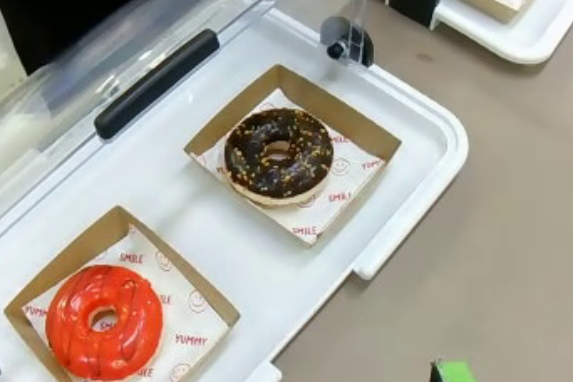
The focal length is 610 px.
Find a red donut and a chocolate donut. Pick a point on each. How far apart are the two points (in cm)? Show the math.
Red donut: at (103, 290), depth ≈ 44.8 cm
Chocolate donut: at (277, 153), depth ≈ 51.2 cm
Offset across the image ≈ 17.3 cm
Depth offset = 51.2 - 44.8 = 6.4 cm
Total distance = √(offset across the image² + depth offset²) = √(17.3² + 6.4²) = 18.4 cm
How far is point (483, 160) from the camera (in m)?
0.537
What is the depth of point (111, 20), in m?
0.395
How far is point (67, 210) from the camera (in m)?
0.517
